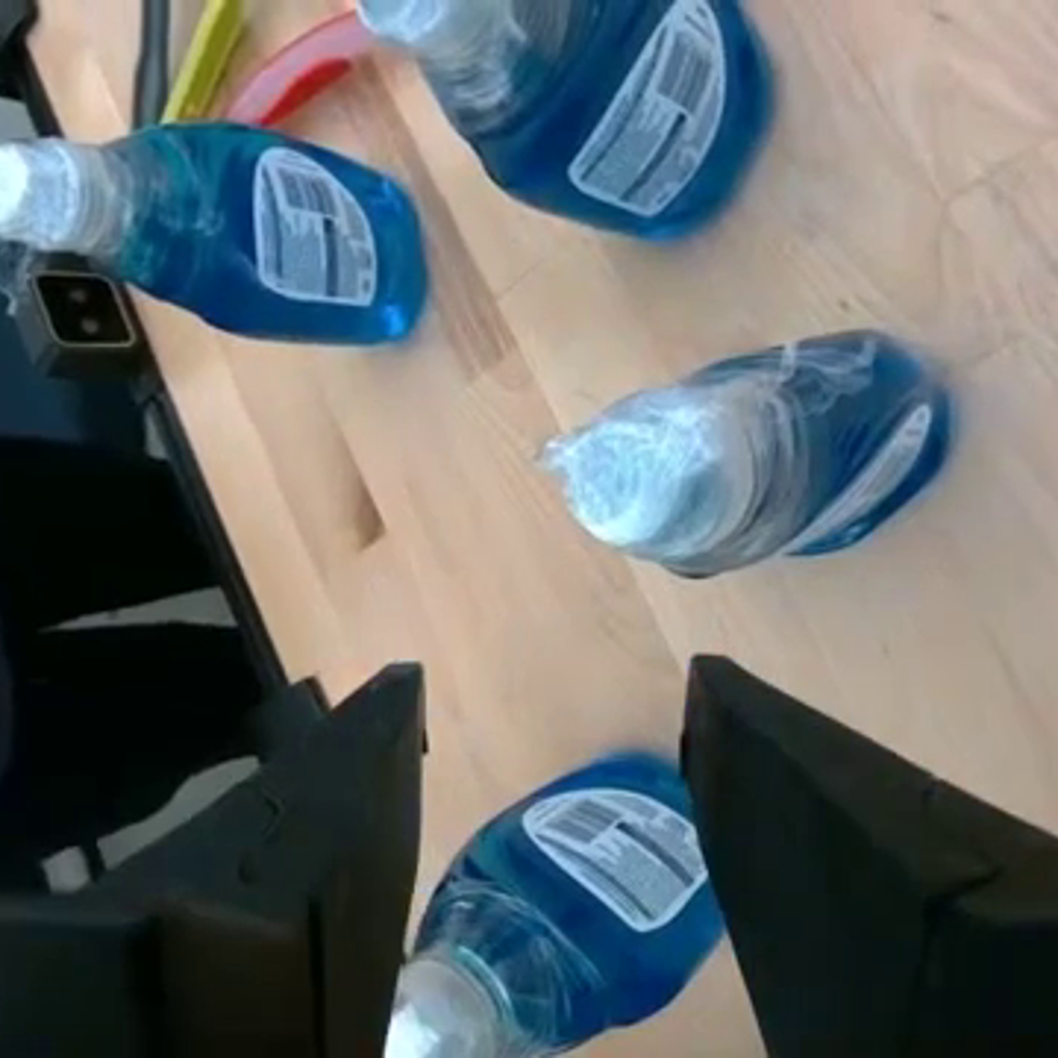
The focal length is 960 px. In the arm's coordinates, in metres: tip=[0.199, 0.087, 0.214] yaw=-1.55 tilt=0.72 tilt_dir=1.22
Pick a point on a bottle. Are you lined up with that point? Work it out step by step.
Bottle: pixel (759, 445)
Where the gripper would land, going straight down: (968, 535)
Gap right in the picture ≈ -0.005 m
Gap up in the picture ≈ 0.028 m
Picture right, in the arm's axes = (cos(yaw), sin(yaw)) = (cos(-1.55), sin(-1.55)) = (0.021, -1.000)
Picture up, in the arm's axes = (-sin(yaw), cos(yaw)) = (1.000, 0.021)
Move = gap right × picture right + gap up × picture up = -0.005 × (0.021, -1.000) + 0.028 × (1.000, 0.021) = (0.028, 0.006) m
Target = tip + move = (0.199, 0.087) + (0.028, 0.006) = (0.227, 0.093) m
Length of the move = √(0.028² + 0.006²) = 0.029 m
Lined up (within 0.02 m)? 0.029 ≥ 0.02, so no
